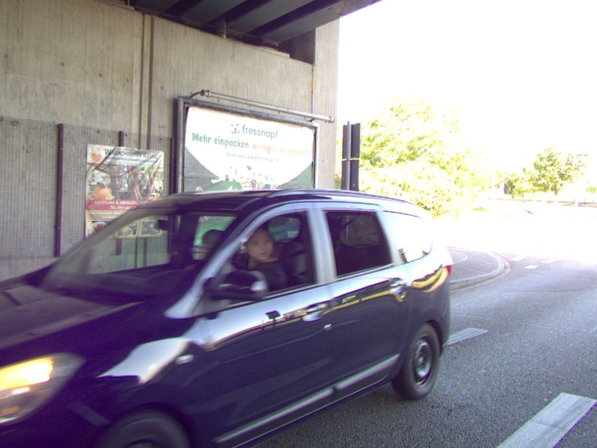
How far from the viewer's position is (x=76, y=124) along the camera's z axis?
25.6 feet

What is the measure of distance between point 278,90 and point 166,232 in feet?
27.6

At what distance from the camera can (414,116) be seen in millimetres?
61287

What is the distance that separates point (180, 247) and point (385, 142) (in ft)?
218

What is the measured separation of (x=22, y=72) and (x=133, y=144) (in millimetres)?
2098

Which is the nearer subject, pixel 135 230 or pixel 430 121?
pixel 135 230

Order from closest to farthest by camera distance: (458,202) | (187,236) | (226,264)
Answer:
(187,236) < (226,264) < (458,202)

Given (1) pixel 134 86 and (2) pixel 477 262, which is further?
(2) pixel 477 262

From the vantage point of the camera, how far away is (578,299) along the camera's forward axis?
972 centimetres

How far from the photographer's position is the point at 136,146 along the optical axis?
8.65m

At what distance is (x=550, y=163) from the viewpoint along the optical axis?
5572 centimetres

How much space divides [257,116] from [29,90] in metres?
4.59

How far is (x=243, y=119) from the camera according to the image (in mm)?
10292

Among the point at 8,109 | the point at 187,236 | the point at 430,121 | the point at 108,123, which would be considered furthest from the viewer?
the point at 430,121

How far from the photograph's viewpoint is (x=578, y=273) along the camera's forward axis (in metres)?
13.7

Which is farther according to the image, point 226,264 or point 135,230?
point 226,264

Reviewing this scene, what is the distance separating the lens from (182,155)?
9159mm

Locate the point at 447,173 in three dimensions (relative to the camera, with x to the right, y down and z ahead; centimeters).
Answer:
(1439, -485, 5342)

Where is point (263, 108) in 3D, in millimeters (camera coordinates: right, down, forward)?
(-747, -2343, 10817)

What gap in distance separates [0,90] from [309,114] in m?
6.11

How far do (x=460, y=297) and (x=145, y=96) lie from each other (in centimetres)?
646

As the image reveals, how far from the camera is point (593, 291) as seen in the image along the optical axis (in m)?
10.6

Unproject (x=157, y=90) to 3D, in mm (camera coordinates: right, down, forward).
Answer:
(-2496, -2275, 8907)
